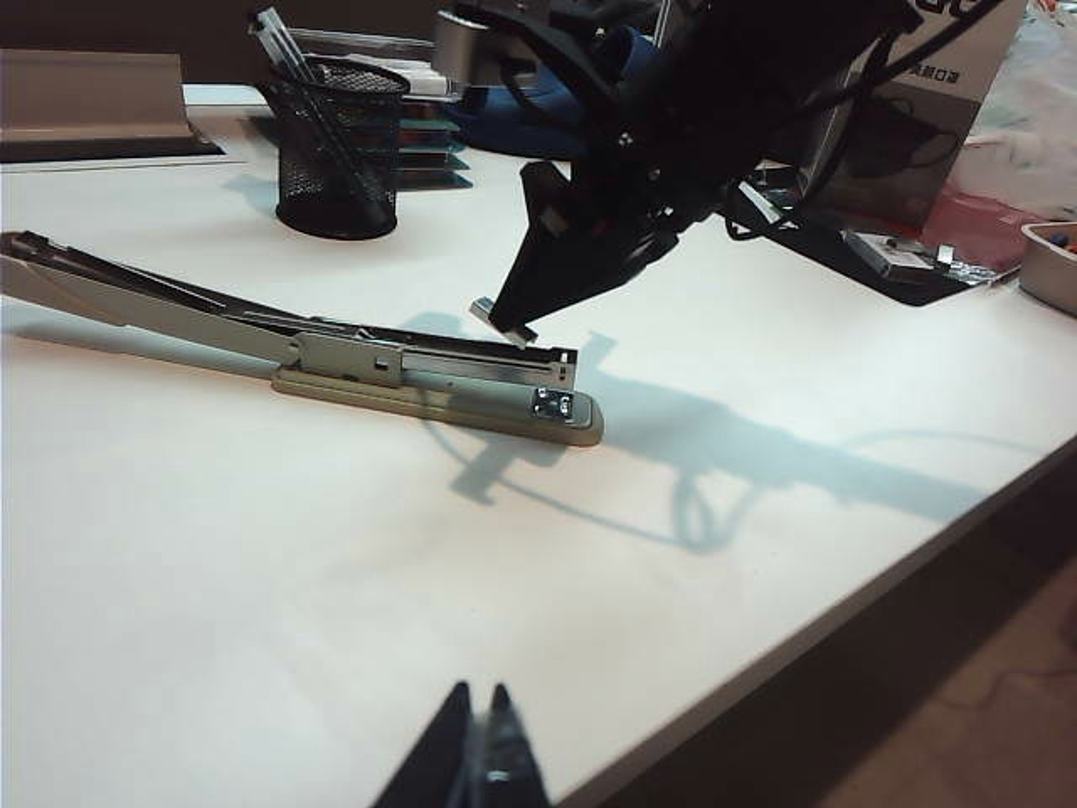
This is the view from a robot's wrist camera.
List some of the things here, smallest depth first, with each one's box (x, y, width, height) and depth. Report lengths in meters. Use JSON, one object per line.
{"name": "long-arm stapler", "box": [0, 232, 602, 214], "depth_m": 0.380}
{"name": "black mesh pen holder", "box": [264, 57, 145, 182], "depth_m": 0.497}
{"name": "cardboard box", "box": [801, 0, 224, 231], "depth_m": 0.717}
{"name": "clear plastic bag", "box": [949, 2, 128, 217], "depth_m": 0.879}

